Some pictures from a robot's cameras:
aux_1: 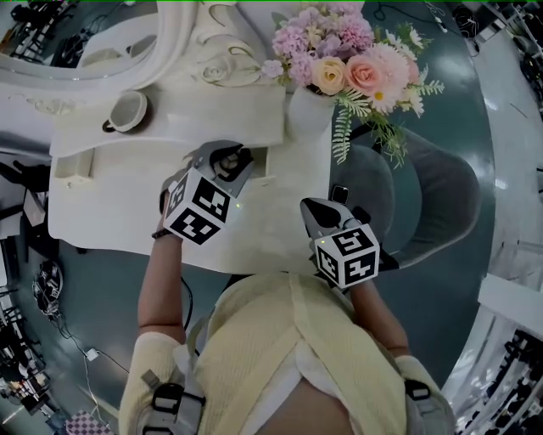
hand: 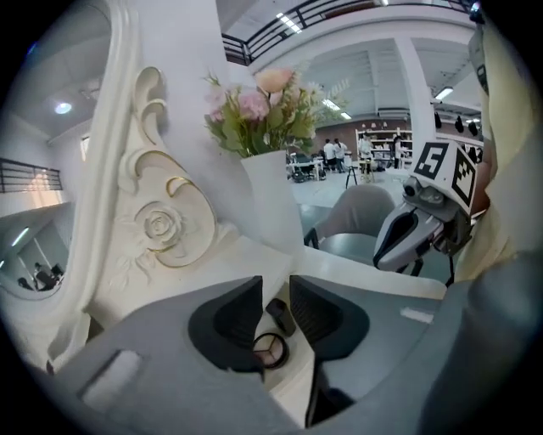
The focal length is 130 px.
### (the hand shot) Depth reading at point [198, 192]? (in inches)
About 7.1 inches.

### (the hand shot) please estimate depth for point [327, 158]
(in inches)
About 180.8 inches.

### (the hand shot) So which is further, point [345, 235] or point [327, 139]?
Point [327, 139].

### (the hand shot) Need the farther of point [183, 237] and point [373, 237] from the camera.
Point [373, 237].

